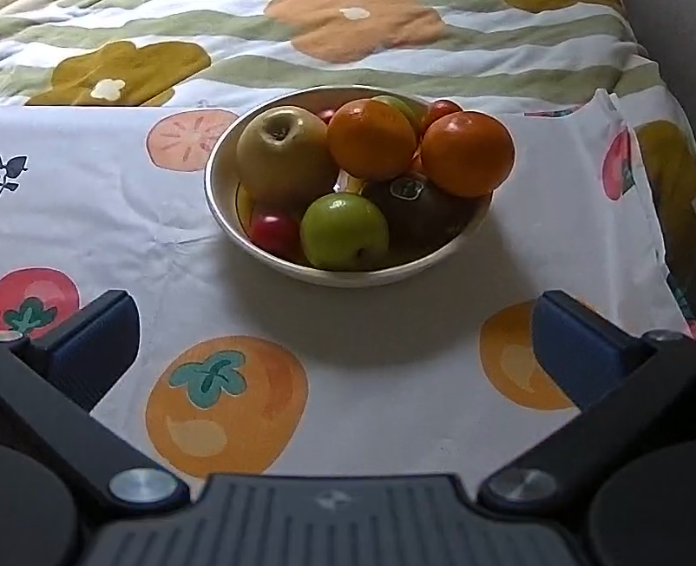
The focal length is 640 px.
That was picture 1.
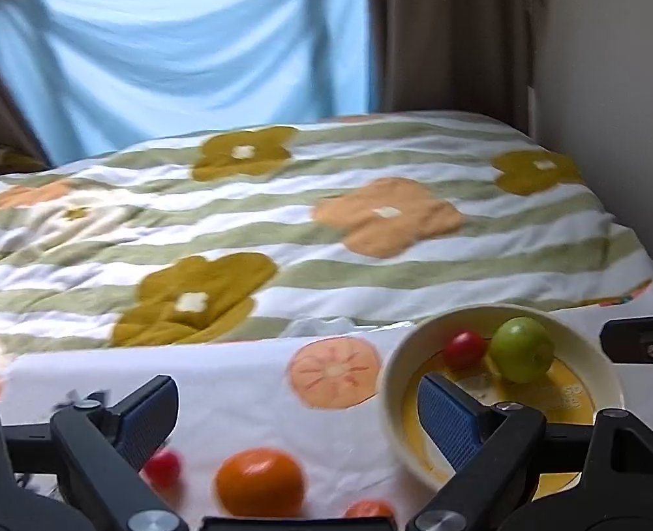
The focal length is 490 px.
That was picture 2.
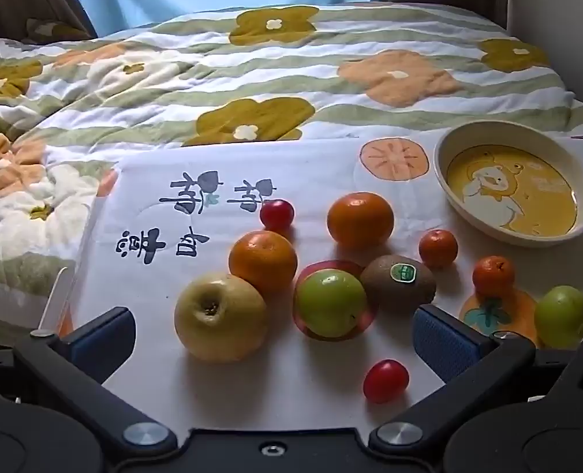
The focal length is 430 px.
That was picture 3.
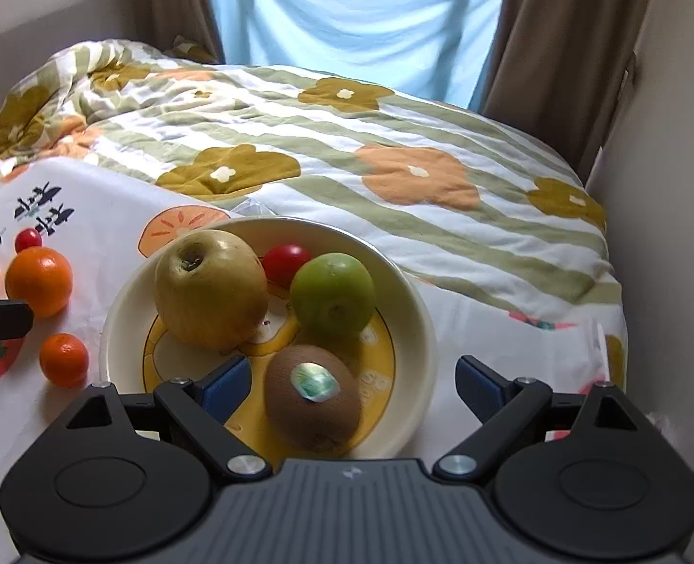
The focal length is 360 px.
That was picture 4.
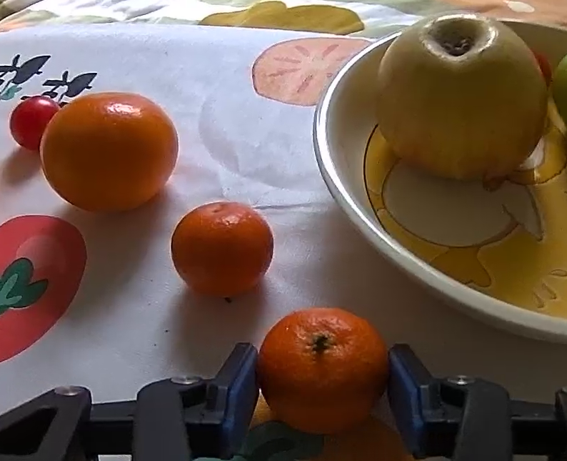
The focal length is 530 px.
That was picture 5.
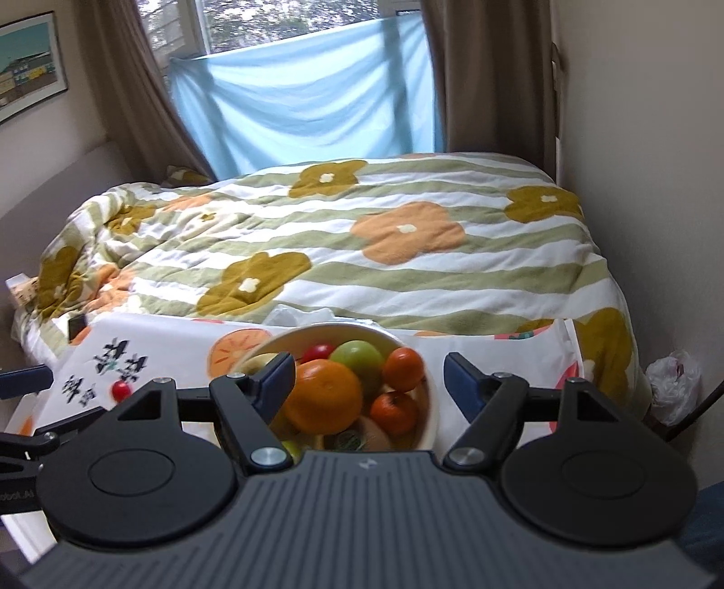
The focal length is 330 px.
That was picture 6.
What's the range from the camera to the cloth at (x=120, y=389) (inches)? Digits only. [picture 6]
12
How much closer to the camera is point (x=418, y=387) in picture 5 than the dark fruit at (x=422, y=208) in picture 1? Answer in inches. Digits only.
12
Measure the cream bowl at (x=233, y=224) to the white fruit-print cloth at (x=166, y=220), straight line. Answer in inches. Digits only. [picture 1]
3
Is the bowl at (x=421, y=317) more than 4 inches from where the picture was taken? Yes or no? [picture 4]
Yes
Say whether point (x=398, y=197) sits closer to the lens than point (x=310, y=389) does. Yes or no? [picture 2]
No
